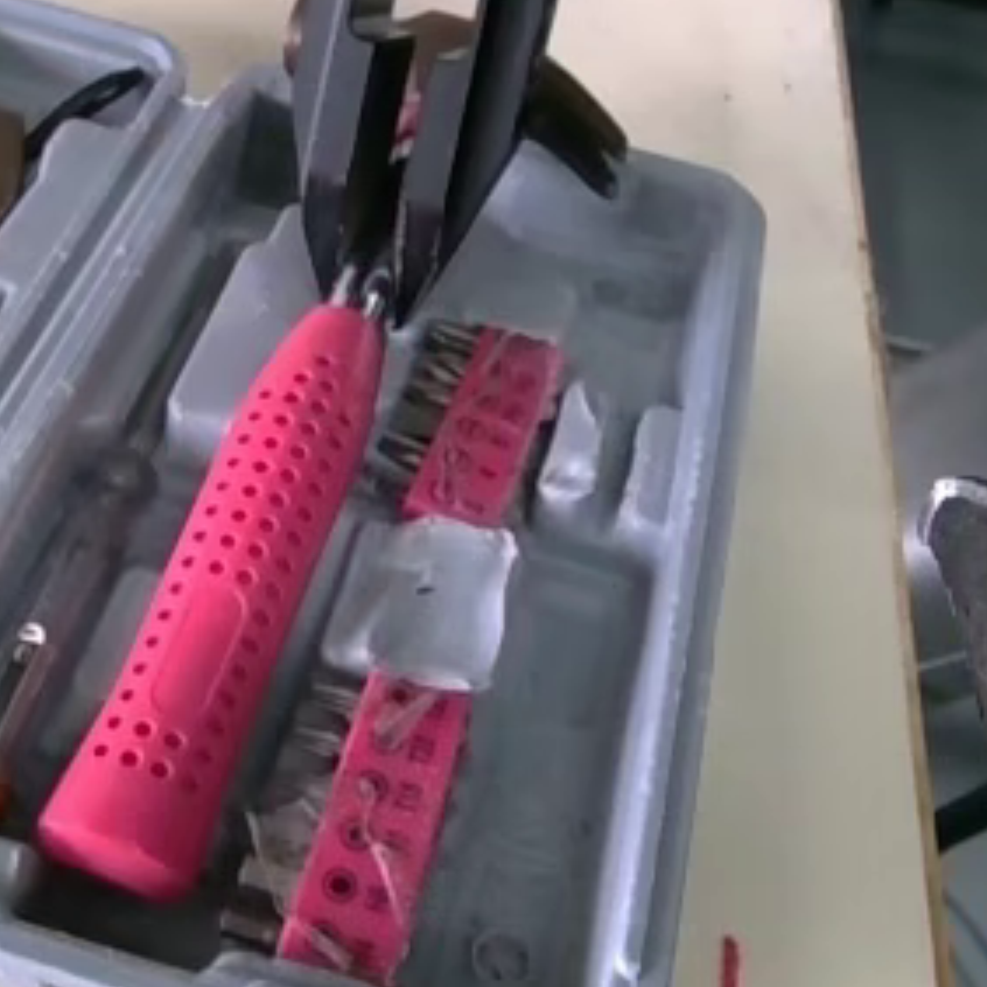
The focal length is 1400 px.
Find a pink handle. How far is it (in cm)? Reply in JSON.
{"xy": [134, 806], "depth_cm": 18.2}
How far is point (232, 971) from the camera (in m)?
0.167
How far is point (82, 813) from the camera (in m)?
0.181
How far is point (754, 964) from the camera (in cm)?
19.5
